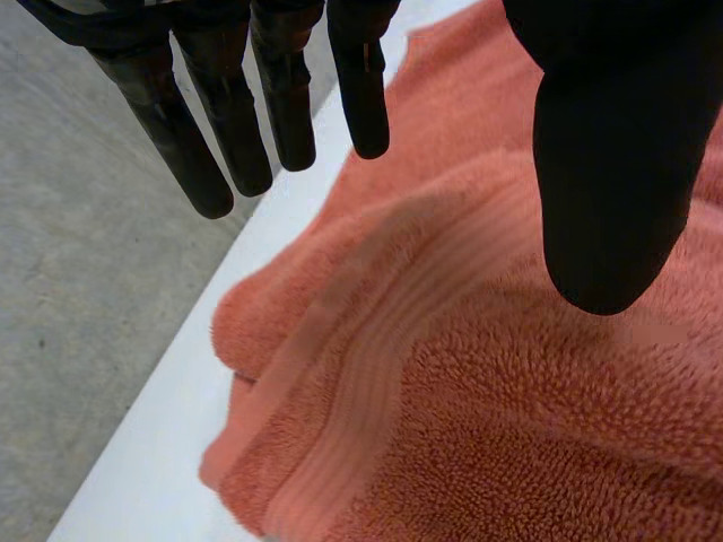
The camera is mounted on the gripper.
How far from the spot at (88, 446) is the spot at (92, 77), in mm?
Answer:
365mm
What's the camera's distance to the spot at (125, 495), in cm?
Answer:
34.1cm
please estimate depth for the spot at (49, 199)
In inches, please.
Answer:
16.3in
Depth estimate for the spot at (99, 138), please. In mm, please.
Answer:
446mm
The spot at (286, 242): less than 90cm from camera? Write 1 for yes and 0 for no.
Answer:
1
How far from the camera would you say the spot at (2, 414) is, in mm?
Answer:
380mm
